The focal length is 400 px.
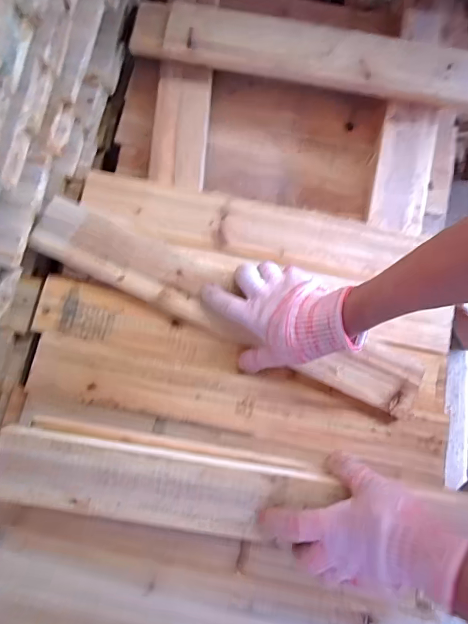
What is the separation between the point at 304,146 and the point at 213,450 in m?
0.45

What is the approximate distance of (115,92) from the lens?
57.8 centimetres

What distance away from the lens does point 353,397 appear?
47.9 cm

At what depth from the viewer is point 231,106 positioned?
0.58 metres

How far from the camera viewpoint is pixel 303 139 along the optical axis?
0.60 m

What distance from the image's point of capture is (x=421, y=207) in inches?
21.25

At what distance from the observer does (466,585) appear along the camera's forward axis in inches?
11.97

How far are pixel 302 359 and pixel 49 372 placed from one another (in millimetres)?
298

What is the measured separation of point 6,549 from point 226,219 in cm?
45.4

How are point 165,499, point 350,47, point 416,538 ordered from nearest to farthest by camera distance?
point 416,538 → point 165,499 → point 350,47

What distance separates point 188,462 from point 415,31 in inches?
25.44

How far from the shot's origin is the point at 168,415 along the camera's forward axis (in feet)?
1.54

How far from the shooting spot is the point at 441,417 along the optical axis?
18.86 inches

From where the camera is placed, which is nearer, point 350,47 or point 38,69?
point 38,69

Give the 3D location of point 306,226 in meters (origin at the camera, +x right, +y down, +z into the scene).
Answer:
(0.092, -0.109, 0.505)

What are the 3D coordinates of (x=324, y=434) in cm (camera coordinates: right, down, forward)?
(10.7, 14.6, 47.1)

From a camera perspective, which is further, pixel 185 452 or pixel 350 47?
pixel 350 47

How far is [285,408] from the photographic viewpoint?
47.5 centimetres

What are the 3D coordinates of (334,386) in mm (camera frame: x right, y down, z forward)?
(119, 89, 471)

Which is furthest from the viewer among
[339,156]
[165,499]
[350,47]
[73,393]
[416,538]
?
[339,156]

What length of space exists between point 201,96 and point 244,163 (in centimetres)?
11.1

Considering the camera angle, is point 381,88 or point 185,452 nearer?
point 185,452

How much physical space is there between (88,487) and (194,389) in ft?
0.49
